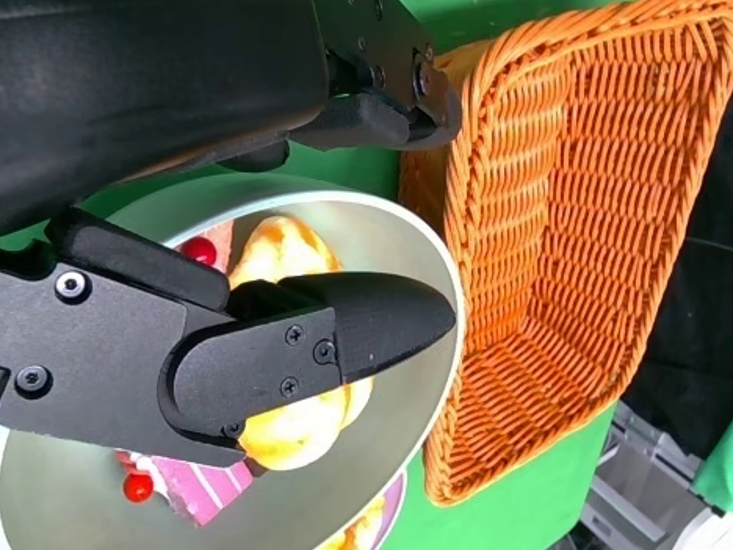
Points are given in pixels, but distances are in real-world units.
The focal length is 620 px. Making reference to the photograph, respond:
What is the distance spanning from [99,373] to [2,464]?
0.388 feet

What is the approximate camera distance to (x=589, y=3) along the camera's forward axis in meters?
0.37

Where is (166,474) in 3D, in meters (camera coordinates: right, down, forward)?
(-0.091, 0.091, 0.276)

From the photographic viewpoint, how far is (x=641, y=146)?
1.226ft

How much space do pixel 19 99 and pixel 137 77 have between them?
0.045 ft

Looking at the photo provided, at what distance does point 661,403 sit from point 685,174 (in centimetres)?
77.4

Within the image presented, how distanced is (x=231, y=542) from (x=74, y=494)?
82mm

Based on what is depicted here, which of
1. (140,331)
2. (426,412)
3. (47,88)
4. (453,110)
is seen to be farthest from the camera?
(426,412)

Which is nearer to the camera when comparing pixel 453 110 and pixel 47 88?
pixel 47 88

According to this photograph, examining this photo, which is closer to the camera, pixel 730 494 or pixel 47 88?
pixel 47 88

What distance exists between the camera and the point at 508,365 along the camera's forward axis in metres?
0.46

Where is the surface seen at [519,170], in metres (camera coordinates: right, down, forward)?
(0.095, -0.066, 0.389)

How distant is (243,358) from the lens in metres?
0.11

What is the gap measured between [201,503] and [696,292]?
842mm

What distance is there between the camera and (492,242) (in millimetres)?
404

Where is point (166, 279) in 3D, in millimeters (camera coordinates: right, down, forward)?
(-33, 1, 101)

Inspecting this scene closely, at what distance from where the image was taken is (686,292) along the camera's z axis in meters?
0.92

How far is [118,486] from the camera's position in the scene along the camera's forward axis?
11.08 inches

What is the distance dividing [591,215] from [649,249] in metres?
0.04

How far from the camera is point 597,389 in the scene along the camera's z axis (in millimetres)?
448

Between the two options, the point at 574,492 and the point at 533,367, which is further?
the point at 574,492

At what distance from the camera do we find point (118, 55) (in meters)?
0.07

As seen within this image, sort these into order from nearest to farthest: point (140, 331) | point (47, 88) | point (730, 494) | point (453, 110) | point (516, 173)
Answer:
point (47, 88) < point (140, 331) < point (453, 110) < point (516, 173) < point (730, 494)
